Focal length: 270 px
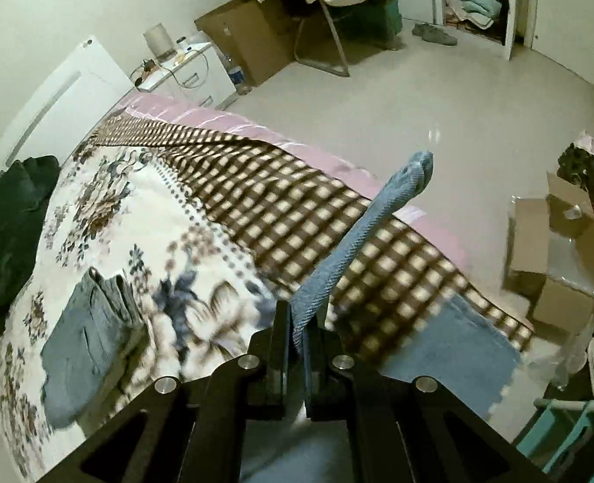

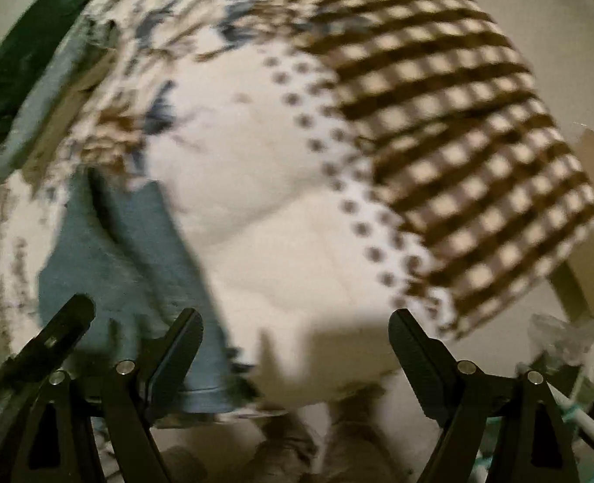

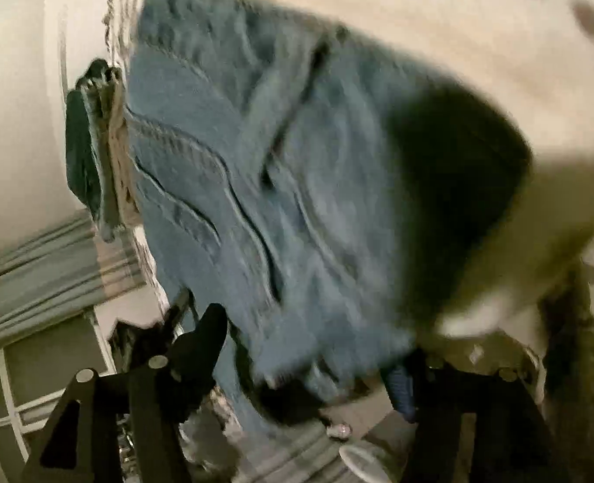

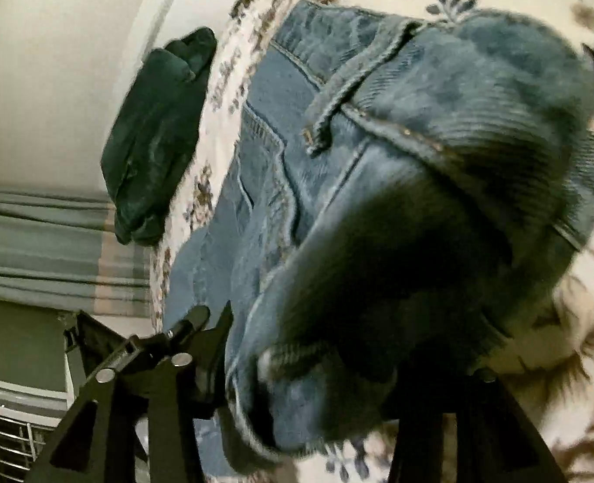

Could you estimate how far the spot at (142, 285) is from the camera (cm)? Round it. 149 cm
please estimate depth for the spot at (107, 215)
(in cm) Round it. 163 cm
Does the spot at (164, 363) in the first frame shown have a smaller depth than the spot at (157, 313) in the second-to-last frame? yep
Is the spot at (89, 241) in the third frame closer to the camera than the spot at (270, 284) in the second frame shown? nope
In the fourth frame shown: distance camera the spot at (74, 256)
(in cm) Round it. 131 cm
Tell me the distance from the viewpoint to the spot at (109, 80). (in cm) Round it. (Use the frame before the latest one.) 33 cm
